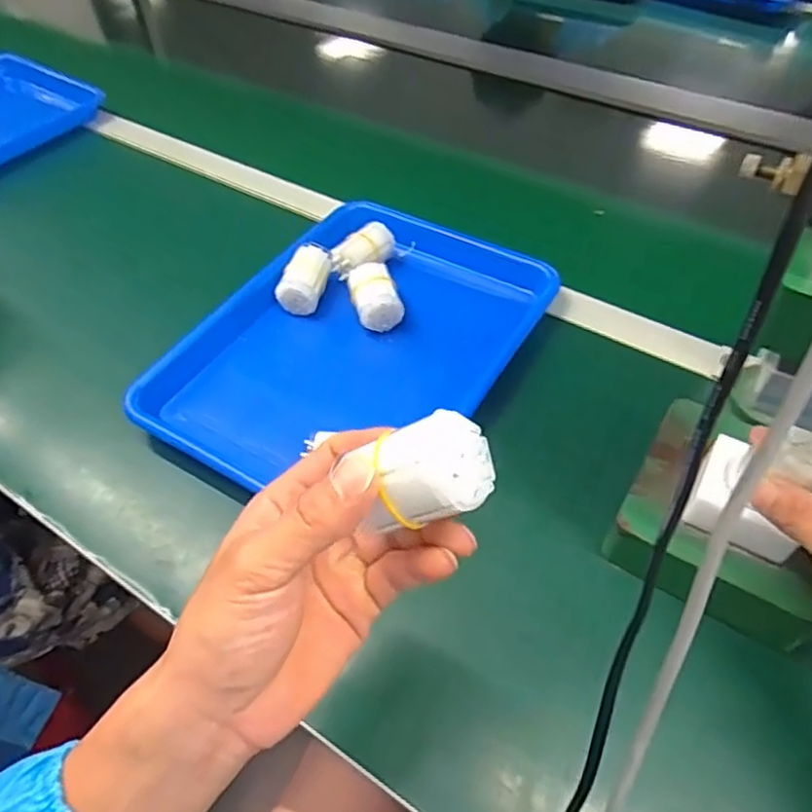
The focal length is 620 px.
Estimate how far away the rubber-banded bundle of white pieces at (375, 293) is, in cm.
56.7
